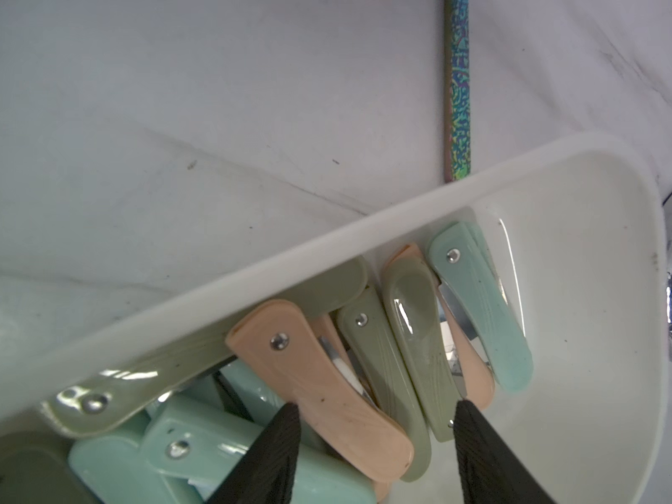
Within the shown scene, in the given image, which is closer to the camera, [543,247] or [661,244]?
[661,244]

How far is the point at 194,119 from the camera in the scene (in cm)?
10.2

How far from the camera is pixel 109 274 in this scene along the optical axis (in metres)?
0.100

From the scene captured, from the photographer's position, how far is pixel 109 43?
9.3 centimetres

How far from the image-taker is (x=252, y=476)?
6.6cm

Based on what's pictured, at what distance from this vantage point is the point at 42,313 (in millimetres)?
97

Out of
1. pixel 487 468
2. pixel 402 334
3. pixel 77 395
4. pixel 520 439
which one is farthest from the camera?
pixel 520 439

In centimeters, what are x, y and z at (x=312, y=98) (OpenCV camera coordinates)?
(-0.8, -5.6, 11.2)

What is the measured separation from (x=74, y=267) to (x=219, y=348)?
0.050 m

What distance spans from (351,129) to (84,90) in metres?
0.085

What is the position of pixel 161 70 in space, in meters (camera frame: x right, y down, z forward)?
(-0.055, -0.054, 0.097)

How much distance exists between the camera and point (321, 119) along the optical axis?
11.4 centimetres

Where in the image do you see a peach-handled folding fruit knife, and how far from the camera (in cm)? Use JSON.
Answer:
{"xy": [320, 380], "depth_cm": 9.9}

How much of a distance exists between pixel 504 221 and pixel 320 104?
4.18 inches

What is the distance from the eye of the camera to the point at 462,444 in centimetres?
8.0

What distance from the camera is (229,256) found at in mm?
110

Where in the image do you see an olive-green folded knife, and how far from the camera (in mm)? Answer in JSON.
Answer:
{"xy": [412, 332], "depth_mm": 121}

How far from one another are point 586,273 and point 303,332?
125 mm
